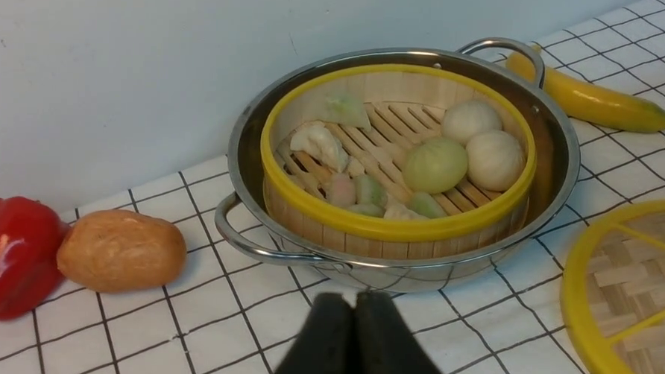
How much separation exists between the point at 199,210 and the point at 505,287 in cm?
25.9

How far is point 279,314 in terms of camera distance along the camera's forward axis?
49.3 centimetres

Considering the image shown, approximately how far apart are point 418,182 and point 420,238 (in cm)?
7.6

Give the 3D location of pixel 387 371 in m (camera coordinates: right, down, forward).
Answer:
(0.007, 0.024, 0.088)

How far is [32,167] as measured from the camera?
0.548m

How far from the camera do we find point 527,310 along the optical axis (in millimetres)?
490

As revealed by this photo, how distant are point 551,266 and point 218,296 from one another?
25.6cm

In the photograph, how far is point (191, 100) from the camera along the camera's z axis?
23.00 inches

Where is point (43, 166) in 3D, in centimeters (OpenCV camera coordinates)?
(-23.6, -1.7, 55.3)

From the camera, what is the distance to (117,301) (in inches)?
20.07

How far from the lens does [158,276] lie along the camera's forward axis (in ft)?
1.613

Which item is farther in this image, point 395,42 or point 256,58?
point 395,42

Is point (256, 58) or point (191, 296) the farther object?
point (256, 58)

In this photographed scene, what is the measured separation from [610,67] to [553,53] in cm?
6.3

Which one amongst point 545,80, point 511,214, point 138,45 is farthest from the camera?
point 545,80

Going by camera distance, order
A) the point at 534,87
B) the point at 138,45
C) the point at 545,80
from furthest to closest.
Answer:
the point at 545,80 → the point at 534,87 → the point at 138,45

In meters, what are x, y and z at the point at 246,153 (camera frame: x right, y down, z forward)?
(-0.067, -0.027, 0.527)

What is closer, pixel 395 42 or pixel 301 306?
pixel 301 306

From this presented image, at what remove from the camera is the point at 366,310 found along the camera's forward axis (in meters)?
0.107

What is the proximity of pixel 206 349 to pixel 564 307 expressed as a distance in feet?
0.834

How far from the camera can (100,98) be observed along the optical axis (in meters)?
0.542

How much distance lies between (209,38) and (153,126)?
9.1 cm

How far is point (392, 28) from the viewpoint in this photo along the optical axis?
0.656m
